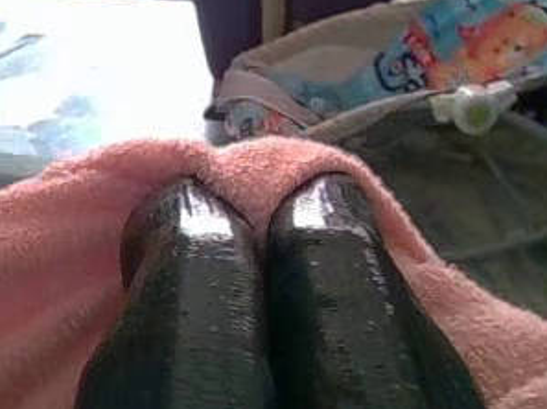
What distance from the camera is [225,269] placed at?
7.1 centimetres

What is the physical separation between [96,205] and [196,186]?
2.0 centimetres

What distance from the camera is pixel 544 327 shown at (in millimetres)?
94

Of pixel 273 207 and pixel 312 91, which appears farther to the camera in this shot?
pixel 312 91

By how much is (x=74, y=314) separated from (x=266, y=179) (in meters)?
0.033

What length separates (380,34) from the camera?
139.1 cm

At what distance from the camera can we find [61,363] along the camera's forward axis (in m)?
0.097

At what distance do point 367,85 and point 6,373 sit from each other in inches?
51.62

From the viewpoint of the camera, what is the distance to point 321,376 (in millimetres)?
62

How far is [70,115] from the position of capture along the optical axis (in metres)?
1.601

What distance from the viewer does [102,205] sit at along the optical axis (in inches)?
4.09

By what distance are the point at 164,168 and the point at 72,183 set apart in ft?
0.052

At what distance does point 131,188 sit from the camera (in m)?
0.103

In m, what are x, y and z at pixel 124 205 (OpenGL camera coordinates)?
(-0.021, 0.000, -0.103)

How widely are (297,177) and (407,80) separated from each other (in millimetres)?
1296

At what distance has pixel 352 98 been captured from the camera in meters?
1.361

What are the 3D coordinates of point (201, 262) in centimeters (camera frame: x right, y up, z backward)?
(-0.7, -0.6, -7.1)

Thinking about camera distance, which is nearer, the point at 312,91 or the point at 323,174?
the point at 323,174

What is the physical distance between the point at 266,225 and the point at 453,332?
0.092 feet

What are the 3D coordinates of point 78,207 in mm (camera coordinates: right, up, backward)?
(-28, 0, -105)
